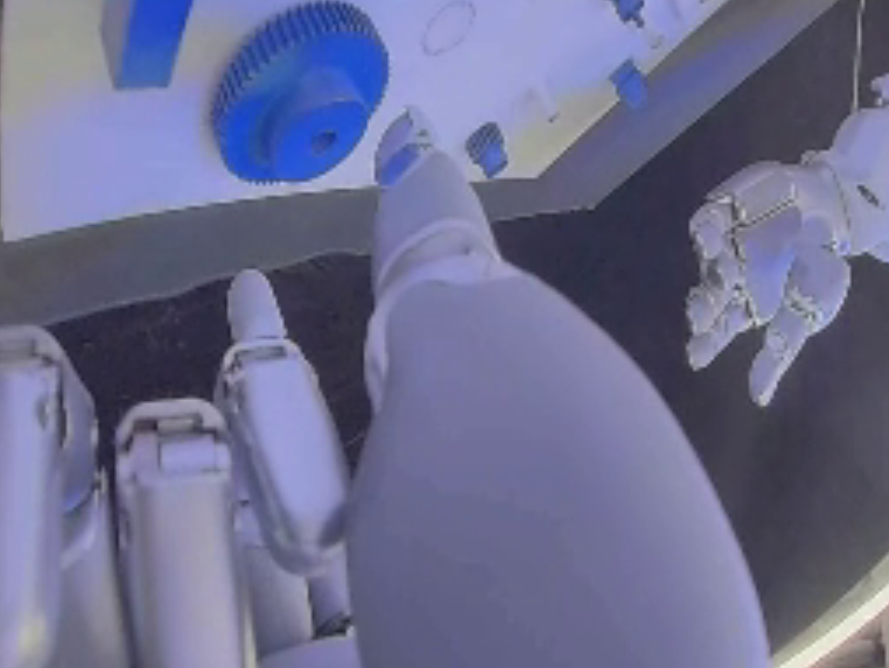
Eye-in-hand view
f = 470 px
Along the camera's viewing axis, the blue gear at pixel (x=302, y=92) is 12.7 cm out.
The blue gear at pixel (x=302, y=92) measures 4.5 cm across.
